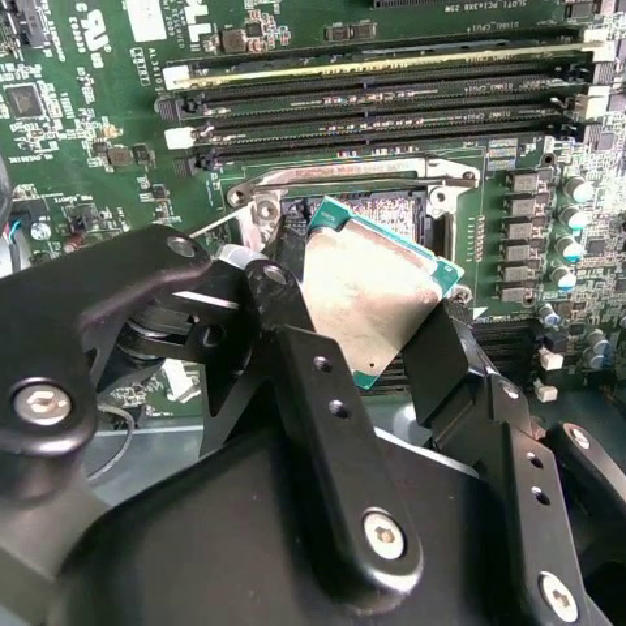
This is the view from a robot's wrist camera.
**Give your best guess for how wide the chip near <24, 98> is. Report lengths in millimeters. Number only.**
13

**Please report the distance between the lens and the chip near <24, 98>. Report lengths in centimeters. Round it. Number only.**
19

